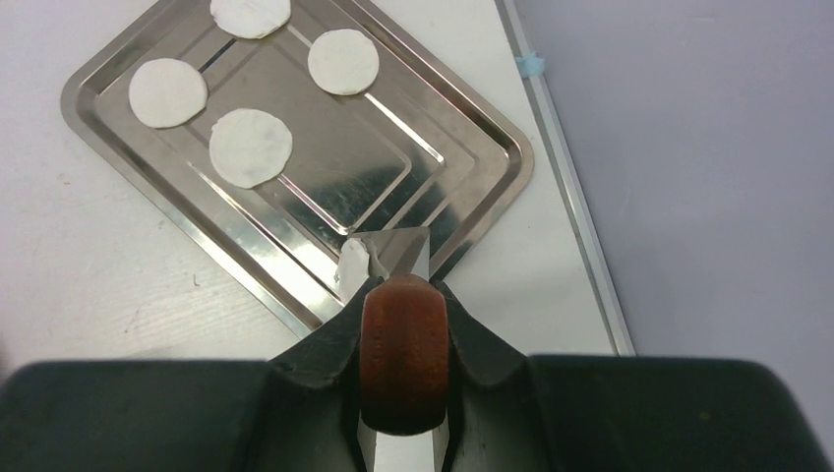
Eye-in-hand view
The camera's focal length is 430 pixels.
Question: The dough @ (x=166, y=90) lands on which side, right or left, if the image is flipped side-to-side?
Answer: Right

Question: Should someone behind the camera, looking the same way, grab the dough with their right or left hand if they want to reach across their body?
Answer: Right

